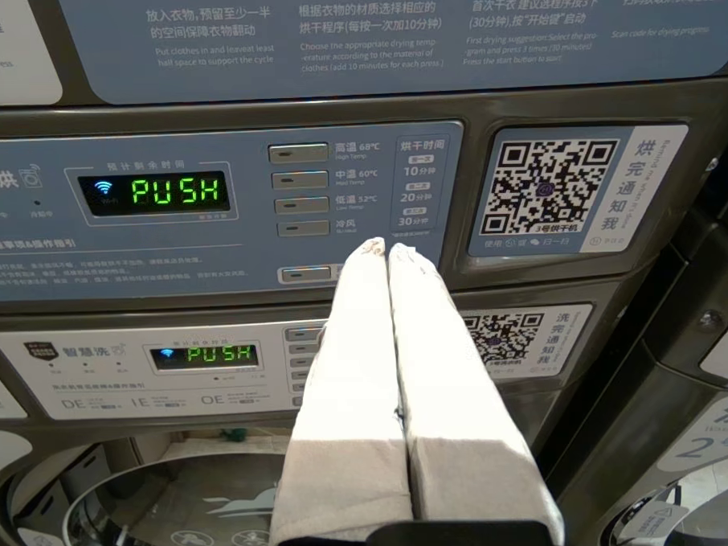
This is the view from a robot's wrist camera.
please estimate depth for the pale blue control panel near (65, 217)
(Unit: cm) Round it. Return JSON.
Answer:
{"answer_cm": 26}
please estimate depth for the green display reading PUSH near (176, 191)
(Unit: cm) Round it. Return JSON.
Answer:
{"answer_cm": 25}
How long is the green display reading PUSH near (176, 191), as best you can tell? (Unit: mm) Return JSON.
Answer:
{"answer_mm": 69}
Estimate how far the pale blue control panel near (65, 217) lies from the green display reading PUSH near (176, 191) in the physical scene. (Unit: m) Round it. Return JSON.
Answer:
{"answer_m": 0.06}
